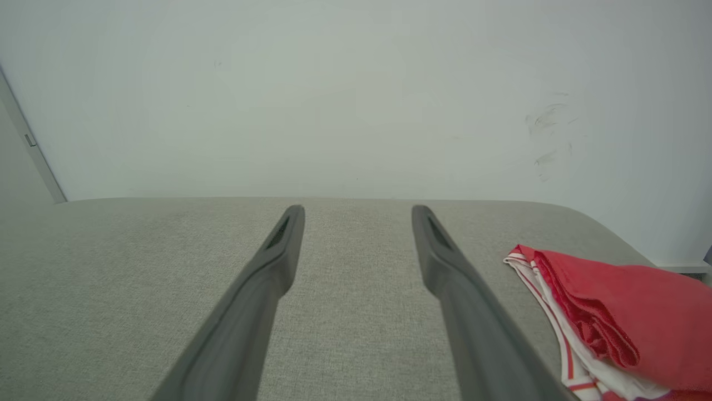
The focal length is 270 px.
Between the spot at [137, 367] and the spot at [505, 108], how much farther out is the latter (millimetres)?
365 mm.
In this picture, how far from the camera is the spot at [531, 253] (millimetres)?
307 mm.
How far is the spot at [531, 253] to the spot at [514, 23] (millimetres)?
464 mm.
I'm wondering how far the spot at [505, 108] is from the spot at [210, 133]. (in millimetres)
700 mm.
